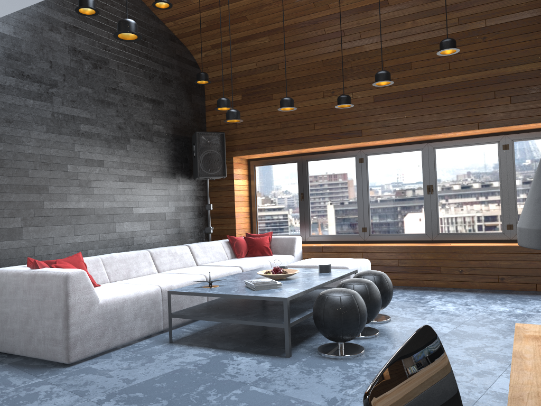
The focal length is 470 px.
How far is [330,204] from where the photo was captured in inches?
283

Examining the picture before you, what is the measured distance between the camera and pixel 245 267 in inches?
216

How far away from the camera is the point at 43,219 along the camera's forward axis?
506 cm

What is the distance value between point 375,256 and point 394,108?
6.60 feet

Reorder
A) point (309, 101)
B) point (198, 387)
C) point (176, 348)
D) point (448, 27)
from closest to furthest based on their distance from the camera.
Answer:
point (198, 387)
point (176, 348)
point (448, 27)
point (309, 101)

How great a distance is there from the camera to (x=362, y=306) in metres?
3.36

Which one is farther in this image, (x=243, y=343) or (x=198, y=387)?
(x=243, y=343)

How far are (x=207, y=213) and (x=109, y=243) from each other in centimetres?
171

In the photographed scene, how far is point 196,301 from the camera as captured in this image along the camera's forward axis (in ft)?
15.2

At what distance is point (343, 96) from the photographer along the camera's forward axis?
5.12 meters

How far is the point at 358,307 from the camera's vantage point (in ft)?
10.9

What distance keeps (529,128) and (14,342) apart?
19.7 feet

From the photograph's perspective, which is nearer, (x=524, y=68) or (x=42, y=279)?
(x=42, y=279)

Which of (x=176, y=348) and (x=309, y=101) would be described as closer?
(x=176, y=348)

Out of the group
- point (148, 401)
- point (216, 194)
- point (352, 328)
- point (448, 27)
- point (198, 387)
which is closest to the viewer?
point (148, 401)

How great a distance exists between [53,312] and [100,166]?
107 inches

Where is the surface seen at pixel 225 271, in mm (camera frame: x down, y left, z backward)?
(763, 491, -5151)

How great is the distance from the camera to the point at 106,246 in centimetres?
581

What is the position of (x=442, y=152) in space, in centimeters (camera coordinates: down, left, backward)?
(-68, -236, -641)

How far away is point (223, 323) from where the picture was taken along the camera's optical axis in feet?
14.8

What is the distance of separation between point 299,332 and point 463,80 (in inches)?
152

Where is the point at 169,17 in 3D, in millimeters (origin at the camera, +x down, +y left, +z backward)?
(-2677, 1466, -6790)

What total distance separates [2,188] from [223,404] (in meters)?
3.43
